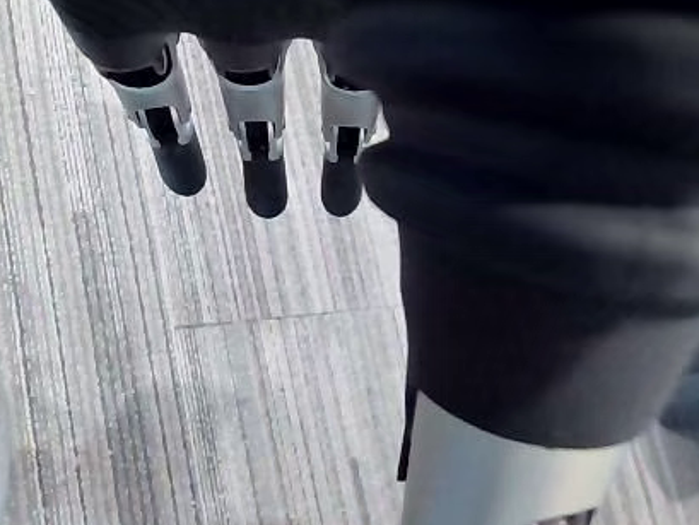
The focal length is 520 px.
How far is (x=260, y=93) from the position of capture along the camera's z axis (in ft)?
0.46

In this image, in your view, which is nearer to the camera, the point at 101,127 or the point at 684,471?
the point at 101,127

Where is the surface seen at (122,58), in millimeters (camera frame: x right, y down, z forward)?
(-47, -42, 109)

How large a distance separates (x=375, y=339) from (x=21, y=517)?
0.29 meters

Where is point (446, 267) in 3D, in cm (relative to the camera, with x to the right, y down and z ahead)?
(1.2, 0.1, 6.3)

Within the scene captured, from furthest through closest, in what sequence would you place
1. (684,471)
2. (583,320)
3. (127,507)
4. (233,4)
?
(684,471) → (127,507) → (233,4) → (583,320)

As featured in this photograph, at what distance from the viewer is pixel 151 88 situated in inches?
5.22

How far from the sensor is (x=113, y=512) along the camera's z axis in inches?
13.03

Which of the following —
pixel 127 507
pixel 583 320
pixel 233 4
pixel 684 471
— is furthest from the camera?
pixel 684 471

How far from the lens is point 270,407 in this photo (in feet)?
1.33

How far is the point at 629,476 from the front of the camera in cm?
64.3

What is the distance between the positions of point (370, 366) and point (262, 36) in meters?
0.40

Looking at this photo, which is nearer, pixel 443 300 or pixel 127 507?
pixel 443 300

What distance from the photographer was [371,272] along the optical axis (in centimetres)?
50.0

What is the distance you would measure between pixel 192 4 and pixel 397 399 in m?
0.43

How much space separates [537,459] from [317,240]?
415 millimetres

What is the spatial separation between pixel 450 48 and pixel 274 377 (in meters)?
0.39

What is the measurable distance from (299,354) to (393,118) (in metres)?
0.39

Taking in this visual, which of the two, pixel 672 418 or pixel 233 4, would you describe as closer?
pixel 233 4

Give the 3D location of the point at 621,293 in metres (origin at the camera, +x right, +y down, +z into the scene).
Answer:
(0.030, 0.003, 0.055)

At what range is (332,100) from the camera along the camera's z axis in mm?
134

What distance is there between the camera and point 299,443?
0.41 m

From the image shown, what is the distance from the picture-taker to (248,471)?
382 millimetres
